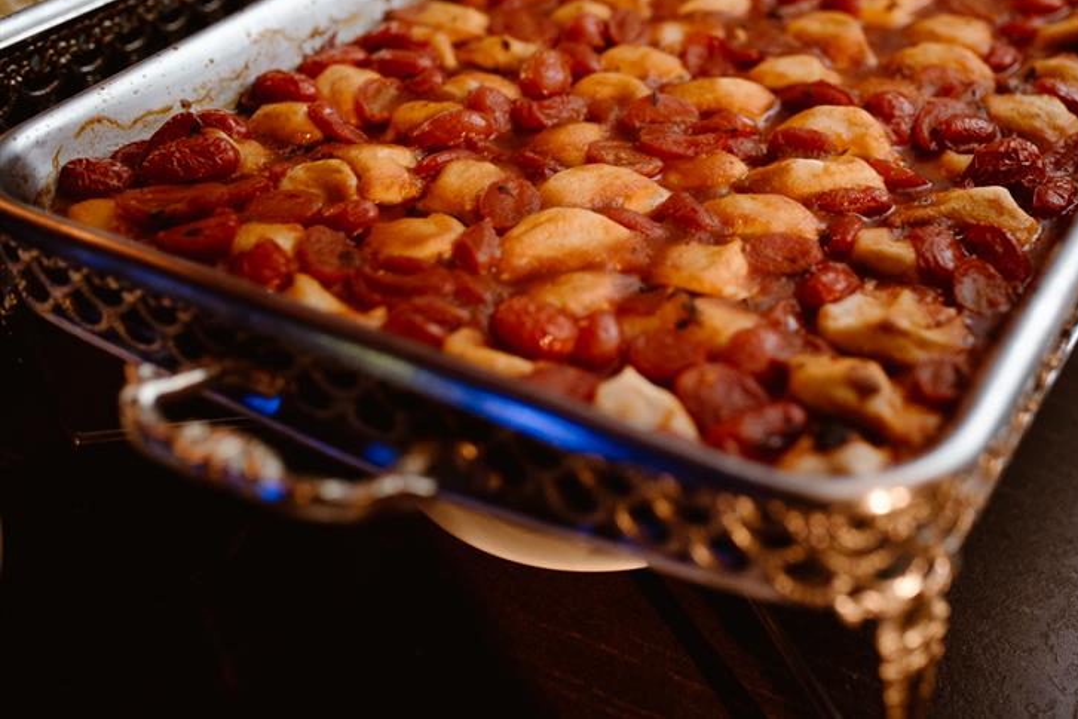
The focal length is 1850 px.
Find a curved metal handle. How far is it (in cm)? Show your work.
Pixel: (254, 458)
Edge pixels: (121, 406), (428, 498)
Size in pixels = sqrt((428 - 121)^2 + (498 - 406)^2) = 320 px
True size ≈ 10.6 cm
Depth = focal length * true size / size in pixels = 1850 * 10.6 / 320 = 61.3 cm
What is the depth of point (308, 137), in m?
0.803
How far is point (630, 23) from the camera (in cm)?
89.3
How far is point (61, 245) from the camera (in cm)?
67.4
